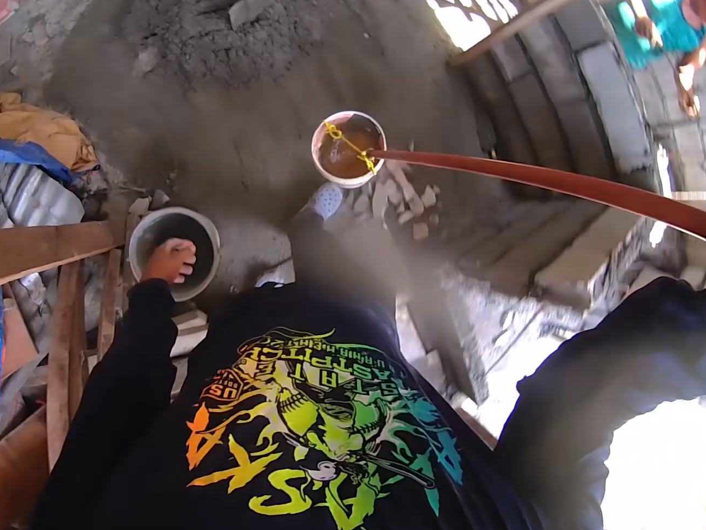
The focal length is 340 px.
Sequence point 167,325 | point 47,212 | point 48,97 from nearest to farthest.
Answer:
point 167,325 → point 47,212 → point 48,97

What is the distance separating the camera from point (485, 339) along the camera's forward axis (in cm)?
173.3

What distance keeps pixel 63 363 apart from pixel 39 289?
12.24 inches

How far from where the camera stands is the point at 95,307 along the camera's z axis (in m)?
1.06

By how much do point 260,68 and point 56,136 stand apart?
88.3 cm

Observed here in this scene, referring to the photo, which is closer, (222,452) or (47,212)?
(222,452)

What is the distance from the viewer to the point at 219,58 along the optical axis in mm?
1085

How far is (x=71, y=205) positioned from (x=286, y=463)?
3.746 ft

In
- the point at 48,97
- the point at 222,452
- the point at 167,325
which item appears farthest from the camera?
the point at 48,97

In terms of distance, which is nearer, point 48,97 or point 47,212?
point 47,212

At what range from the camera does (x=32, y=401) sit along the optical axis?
3.197 ft

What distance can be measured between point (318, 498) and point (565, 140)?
1512 mm

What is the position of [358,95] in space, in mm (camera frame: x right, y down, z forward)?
(45, -752, 1360)

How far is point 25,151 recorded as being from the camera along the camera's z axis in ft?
2.16

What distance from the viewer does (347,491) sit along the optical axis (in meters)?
0.18

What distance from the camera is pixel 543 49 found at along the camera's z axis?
0.95 m

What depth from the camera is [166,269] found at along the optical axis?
511 mm

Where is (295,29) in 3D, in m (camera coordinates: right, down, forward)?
(-0.210, -1.006, 1.157)

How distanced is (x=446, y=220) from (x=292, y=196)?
2.382 ft

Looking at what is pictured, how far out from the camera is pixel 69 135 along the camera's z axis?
88.1 cm

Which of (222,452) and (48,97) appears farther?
(48,97)

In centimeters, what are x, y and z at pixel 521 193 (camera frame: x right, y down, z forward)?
(87.6, -34.7, 153.3)

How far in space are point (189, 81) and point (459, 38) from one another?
1404mm
